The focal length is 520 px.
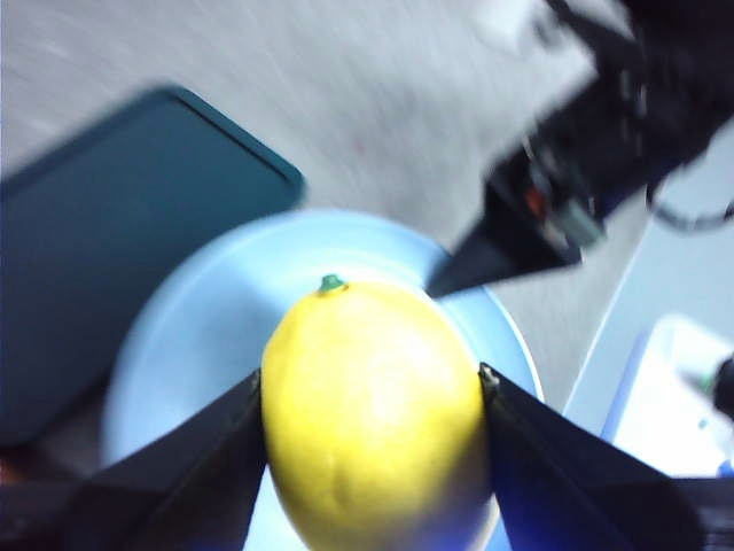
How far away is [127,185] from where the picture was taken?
395 mm

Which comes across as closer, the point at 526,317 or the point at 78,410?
the point at 78,410

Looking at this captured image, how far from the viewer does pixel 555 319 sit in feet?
1.380

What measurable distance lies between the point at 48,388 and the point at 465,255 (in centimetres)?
25.6

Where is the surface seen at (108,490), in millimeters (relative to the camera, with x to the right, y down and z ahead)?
(-28, 23, 56)

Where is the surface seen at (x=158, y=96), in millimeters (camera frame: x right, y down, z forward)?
(-183, -152, 442)

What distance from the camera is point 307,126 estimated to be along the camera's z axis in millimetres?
465

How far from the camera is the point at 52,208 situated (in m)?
0.373

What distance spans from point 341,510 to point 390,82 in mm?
492

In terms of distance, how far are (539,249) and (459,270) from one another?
0.136 ft

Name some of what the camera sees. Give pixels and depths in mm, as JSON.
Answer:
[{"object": "plate", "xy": [196, 346], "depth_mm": 263}, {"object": "lemon", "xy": [373, 419], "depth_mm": 98}]

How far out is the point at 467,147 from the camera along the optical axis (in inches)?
19.47

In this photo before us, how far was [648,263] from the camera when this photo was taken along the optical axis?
18.59 inches

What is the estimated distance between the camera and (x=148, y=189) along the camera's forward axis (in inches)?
15.62

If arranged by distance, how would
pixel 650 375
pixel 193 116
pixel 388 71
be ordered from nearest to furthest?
1. pixel 650 375
2. pixel 193 116
3. pixel 388 71

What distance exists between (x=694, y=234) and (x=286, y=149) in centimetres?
39.2

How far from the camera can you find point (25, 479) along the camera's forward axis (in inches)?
10.92

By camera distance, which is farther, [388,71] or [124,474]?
[388,71]
